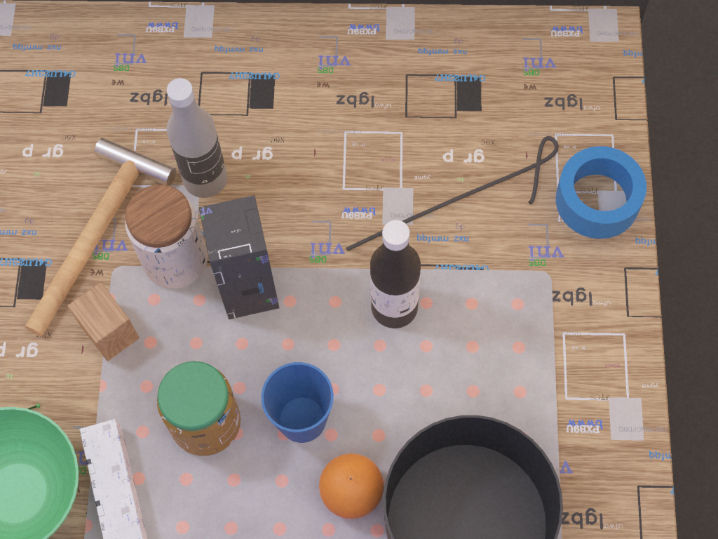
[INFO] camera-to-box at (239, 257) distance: 1.5 metres
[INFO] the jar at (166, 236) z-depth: 1.5 metres
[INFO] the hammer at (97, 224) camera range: 1.7 metres
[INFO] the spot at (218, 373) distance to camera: 1.5 metres
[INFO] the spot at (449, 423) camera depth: 1.5 metres
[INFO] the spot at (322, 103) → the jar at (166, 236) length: 0.3 metres
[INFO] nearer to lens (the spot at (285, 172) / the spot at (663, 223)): the spot at (285, 172)
